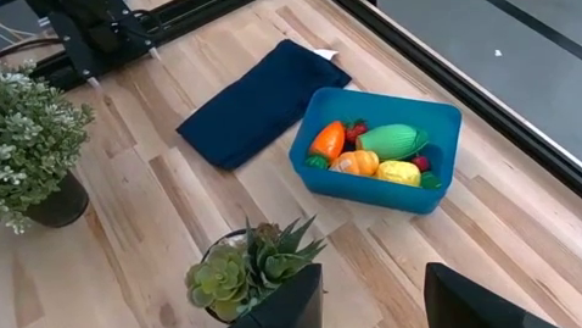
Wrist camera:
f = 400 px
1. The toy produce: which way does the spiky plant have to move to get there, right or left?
right
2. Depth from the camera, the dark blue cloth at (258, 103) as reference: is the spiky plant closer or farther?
closer
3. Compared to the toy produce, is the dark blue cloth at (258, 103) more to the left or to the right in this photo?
left
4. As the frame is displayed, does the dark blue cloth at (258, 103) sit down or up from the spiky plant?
up
